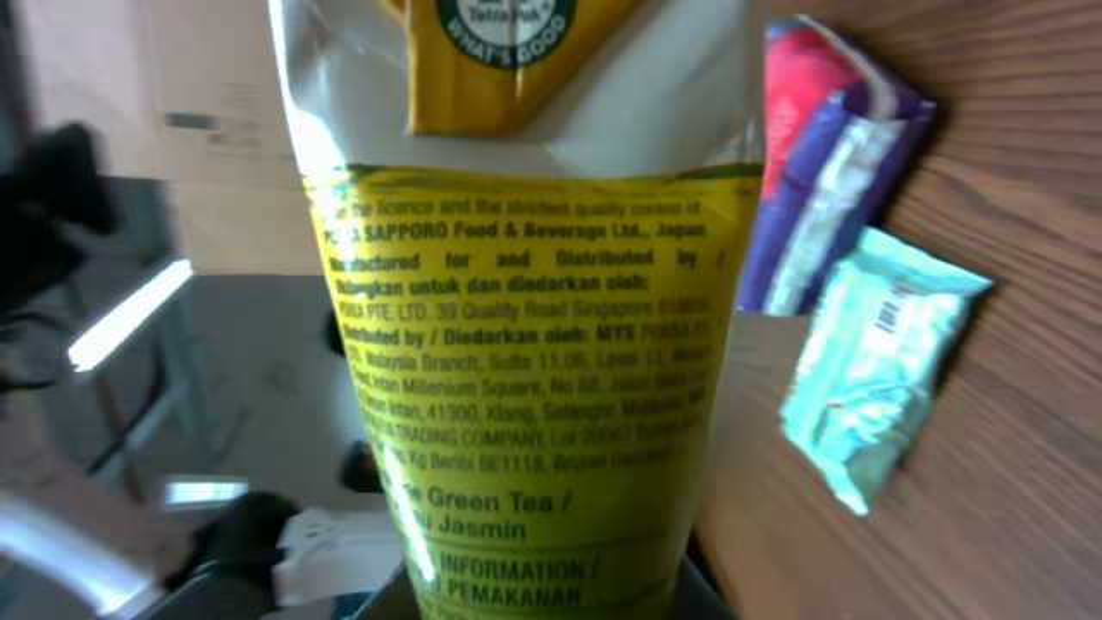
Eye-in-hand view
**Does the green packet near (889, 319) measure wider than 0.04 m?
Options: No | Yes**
Yes

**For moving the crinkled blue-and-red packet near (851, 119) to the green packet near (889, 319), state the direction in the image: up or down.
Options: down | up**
down

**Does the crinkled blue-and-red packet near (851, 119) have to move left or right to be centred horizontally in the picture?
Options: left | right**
left

